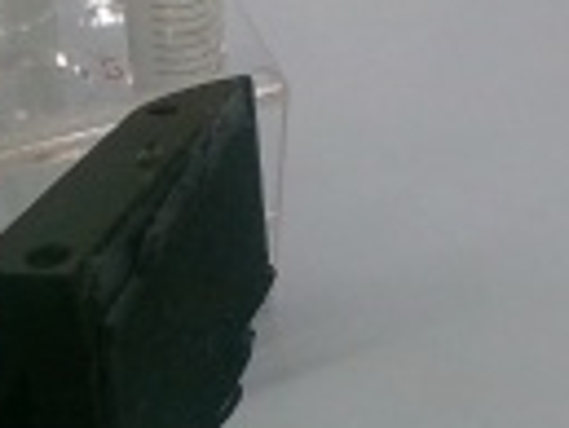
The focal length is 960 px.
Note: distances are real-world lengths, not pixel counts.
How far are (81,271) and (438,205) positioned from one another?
0.191 m

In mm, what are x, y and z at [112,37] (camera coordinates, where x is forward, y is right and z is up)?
(181, -30, 32)

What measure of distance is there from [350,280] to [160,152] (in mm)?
157

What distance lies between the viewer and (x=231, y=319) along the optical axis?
89 mm

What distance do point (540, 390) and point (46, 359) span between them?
0.558 ft

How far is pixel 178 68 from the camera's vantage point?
0.567ft

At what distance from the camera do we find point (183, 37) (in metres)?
0.167

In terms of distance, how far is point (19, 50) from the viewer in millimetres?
178

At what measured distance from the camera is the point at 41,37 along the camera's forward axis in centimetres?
18.0

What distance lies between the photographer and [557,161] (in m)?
0.262

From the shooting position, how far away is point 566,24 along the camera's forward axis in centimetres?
29.9

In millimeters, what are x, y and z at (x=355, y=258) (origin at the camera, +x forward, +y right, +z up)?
(241, 18, -11)

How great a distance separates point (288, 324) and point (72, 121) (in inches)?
3.17

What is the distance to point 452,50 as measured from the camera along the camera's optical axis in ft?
0.944

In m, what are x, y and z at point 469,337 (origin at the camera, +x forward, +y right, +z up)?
(0.228, 0.044, -0.029)

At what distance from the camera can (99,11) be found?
186 mm
